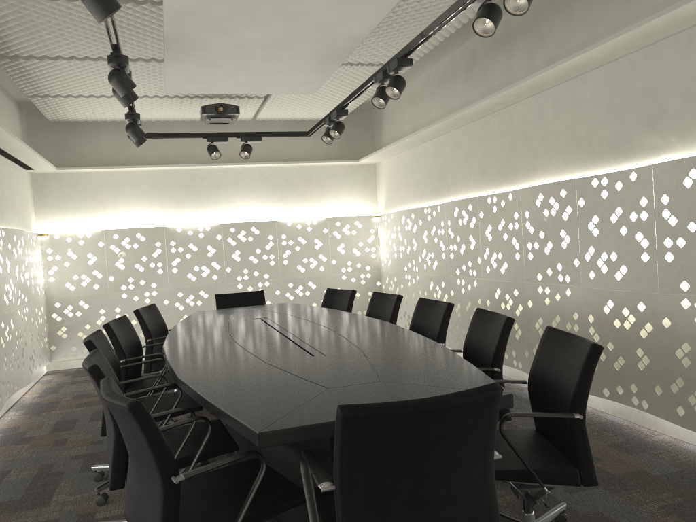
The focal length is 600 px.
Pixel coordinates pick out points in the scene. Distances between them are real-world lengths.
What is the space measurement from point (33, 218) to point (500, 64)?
4.71 meters

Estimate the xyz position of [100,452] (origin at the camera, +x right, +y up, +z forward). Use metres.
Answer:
(-1.43, -1.11, 3.49)

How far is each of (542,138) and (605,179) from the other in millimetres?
670

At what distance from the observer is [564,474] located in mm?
1875

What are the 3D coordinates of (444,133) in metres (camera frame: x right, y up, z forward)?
(0.86, 1.13, 5.34)

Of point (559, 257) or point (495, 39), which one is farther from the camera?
point (495, 39)

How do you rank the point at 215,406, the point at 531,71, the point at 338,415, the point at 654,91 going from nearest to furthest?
the point at 338,415
the point at 215,406
the point at 654,91
the point at 531,71

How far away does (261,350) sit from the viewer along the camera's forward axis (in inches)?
108

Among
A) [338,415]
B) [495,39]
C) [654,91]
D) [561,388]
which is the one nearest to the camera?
[338,415]

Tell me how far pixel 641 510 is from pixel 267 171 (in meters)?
5.29

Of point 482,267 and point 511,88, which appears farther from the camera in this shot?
point 482,267

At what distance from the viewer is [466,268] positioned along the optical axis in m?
5.05

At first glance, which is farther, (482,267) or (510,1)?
(482,267)

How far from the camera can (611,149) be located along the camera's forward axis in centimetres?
340

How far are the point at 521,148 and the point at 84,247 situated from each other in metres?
4.39

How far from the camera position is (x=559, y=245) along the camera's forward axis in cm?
381

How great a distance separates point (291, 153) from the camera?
687cm

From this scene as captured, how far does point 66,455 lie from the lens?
348cm

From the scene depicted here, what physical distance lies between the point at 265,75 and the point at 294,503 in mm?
2632

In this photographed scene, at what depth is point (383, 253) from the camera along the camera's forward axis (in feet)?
22.6

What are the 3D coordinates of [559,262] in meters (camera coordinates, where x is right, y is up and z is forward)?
(1.34, -0.01, 3.84)

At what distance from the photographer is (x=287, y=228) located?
22.1 feet

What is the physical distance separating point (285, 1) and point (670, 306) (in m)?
2.33
